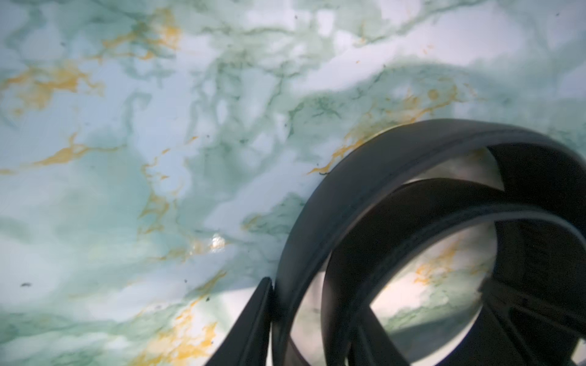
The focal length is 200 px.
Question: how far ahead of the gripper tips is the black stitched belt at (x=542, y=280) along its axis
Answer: 0.008 meters more.

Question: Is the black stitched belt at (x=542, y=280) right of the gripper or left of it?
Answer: Easy: right.

